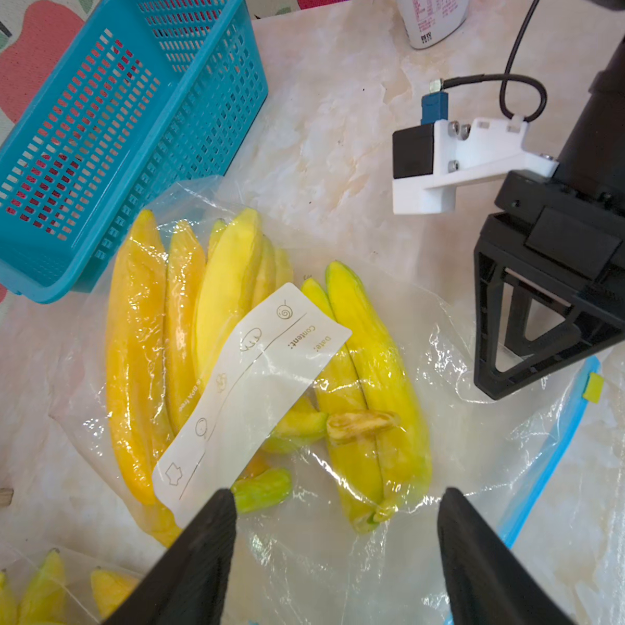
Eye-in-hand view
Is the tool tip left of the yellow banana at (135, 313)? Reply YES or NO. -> NO
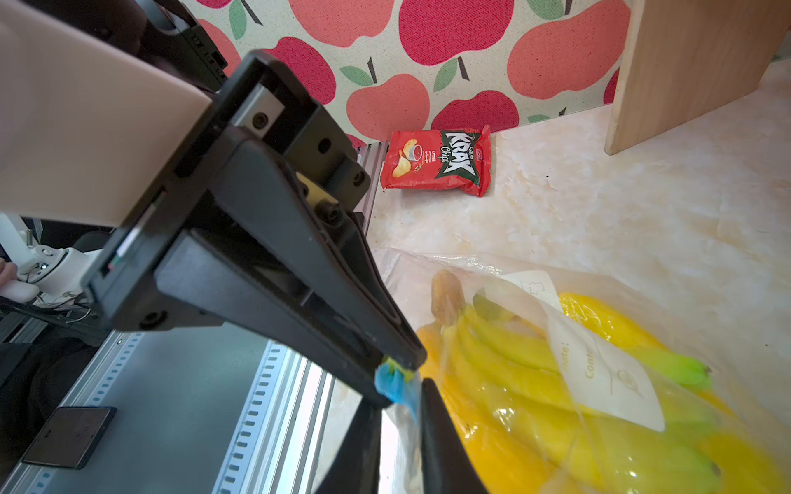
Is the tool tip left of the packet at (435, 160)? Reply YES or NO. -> YES
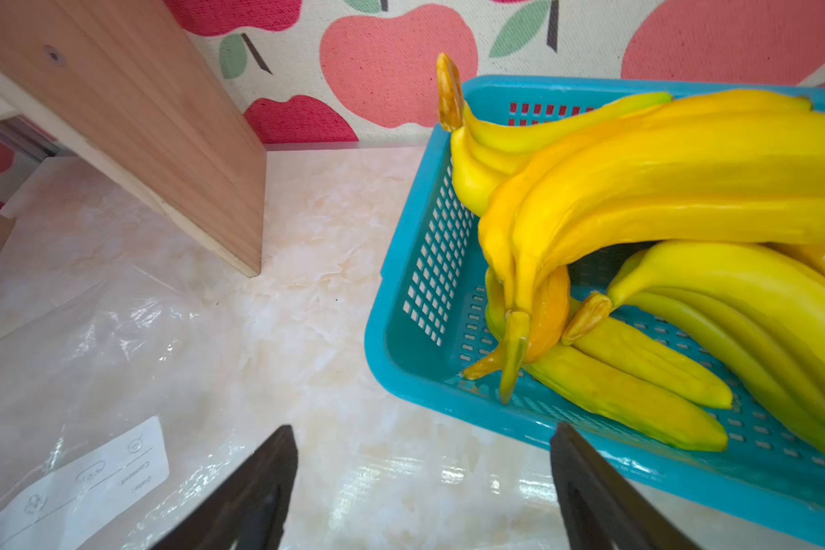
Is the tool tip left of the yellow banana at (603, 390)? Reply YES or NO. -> YES
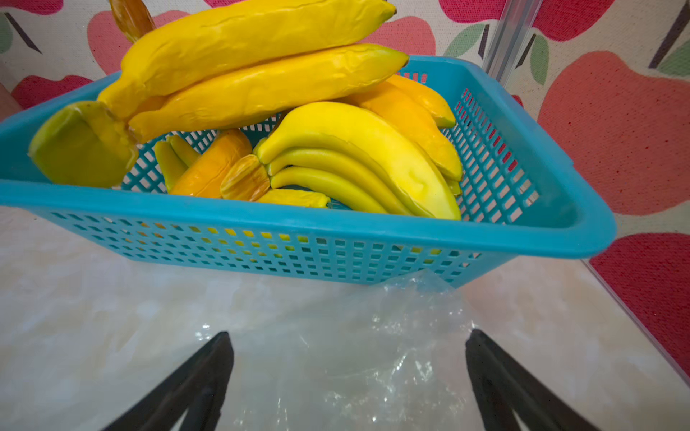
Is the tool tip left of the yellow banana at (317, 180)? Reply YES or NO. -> NO
